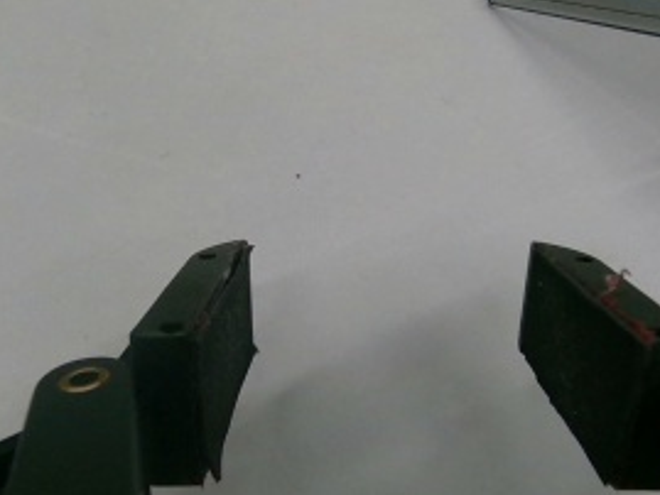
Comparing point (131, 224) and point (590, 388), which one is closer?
point (590, 388)

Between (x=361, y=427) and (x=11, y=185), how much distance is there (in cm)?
12.5

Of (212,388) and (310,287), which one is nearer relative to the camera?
(212,388)

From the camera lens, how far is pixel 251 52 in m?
0.197

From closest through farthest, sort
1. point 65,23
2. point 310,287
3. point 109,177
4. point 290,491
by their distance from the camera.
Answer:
1. point 290,491
2. point 310,287
3. point 109,177
4. point 65,23

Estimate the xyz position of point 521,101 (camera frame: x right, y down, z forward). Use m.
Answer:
(0.063, -0.048, 0.175)

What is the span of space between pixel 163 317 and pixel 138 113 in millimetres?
125

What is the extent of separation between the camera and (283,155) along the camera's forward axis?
0.163 metres

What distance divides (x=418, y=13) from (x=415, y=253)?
0.119 meters

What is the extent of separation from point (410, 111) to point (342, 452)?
0.363ft

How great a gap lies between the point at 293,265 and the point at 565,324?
2.81 inches

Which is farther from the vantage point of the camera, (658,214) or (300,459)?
(658,214)

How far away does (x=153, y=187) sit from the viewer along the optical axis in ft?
0.514

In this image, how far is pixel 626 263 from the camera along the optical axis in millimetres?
135

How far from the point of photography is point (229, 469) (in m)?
0.107

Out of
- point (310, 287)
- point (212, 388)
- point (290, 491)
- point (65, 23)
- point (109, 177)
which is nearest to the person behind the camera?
point (212, 388)

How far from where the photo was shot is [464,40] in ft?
0.650

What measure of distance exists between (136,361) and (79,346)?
68 mm

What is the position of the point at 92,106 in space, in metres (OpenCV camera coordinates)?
(-0.080, -0.047, 0.180)

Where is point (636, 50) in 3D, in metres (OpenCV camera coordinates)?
(0.111, -0.072, 0.191)

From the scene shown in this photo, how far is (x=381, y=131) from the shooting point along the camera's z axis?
0.169 metres

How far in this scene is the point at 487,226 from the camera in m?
0.144

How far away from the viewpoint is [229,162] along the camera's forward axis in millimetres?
162
